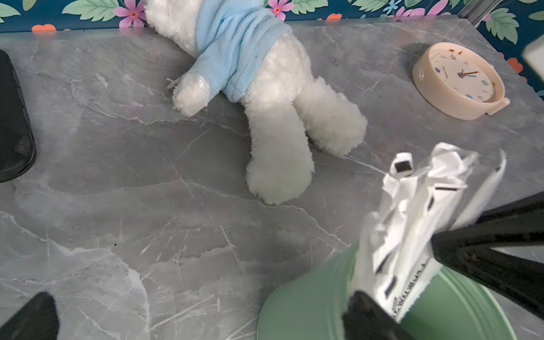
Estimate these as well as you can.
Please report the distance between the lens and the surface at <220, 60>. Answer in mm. Depth: 358 millimeters.
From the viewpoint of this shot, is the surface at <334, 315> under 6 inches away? No
